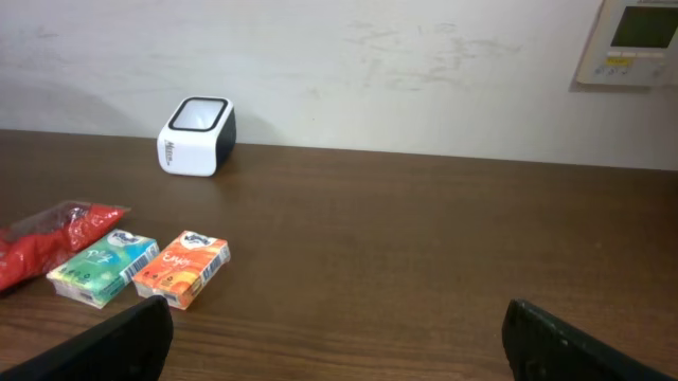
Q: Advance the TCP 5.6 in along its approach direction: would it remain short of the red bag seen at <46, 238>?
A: yep
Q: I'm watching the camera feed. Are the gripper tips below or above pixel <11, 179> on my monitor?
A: below
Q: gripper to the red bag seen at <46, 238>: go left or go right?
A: left
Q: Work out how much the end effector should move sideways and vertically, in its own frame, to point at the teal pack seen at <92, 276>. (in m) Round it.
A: 0.21 m left, 0.12 m down
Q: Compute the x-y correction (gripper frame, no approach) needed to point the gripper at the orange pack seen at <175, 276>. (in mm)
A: 140 mm left, 121 mm down
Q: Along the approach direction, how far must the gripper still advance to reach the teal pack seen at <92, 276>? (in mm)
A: roughly 167 mm
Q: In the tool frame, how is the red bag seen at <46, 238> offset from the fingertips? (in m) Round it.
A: 0.29 m left, 0.12 m down, 0.22 m forward
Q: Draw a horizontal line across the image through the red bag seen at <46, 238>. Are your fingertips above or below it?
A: below
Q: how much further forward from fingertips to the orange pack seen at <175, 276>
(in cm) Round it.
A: roughly 17 cm
